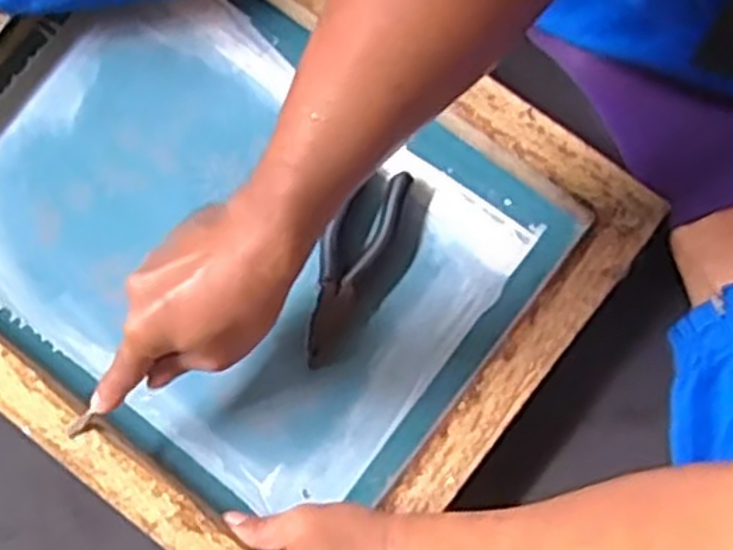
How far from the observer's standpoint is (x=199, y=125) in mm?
639

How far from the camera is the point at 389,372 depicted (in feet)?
2.042

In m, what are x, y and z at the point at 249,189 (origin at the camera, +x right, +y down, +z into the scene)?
(-0.064, -0.046, 0.489)

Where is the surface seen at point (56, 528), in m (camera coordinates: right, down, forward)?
(-0.213, 0.174, 0.606)

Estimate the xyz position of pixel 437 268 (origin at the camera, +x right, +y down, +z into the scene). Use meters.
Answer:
(0.048, -0.005, 0.632)

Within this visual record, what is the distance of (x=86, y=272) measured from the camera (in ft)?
2.058

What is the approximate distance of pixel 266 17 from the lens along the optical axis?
64.9 cm

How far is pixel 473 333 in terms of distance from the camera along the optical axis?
63.4cm

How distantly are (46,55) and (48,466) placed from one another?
0.291 m

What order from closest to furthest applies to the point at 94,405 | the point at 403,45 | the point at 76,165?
the point at 403,45, the point at 94,405, the point at 76,165

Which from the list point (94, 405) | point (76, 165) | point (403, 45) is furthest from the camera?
point (76, 165)

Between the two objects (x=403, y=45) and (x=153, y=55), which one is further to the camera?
(x=153, y=55)

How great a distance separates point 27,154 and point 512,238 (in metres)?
0.346

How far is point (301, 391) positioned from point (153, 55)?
26.1 cm

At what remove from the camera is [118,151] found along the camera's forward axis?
0.636 meters

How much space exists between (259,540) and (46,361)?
194 millimetres

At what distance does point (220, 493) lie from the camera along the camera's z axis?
2.003 feet

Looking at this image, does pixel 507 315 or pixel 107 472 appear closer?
pixel 107 472

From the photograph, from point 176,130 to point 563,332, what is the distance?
0.299 metres

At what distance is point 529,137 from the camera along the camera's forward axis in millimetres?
612

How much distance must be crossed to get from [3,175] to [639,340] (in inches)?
17.76

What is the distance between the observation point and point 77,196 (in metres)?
0.628
